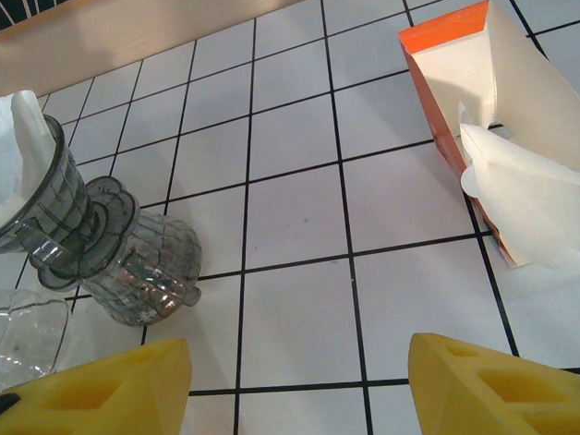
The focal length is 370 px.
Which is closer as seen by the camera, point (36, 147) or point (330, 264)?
point (36, 147)

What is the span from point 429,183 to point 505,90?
0.089 metres

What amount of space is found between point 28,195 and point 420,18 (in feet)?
1.400

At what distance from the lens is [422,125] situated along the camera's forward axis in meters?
0.346

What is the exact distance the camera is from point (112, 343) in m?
0.344

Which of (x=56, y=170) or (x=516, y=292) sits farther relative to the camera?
(x=516, y=292)

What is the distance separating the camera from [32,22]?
1.771ft

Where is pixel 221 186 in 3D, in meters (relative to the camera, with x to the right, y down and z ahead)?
(-0.074, -0.034, 0.396)

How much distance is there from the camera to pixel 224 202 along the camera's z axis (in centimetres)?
38.2

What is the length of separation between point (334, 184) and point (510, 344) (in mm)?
189

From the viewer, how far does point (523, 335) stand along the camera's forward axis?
9.37 inches

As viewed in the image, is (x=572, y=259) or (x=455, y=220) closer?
(x=572, y=259)

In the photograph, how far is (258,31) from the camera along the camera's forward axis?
0.515 m

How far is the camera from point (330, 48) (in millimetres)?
445

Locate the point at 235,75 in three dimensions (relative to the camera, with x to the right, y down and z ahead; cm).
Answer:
(-7.2, -18.8, 48.4)

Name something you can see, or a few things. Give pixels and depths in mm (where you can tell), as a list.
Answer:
- glass carafe (132, 259)
- orange box (447, 69): 250 mm

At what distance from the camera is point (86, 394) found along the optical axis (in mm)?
70

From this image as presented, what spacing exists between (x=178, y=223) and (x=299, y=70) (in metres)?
0.240
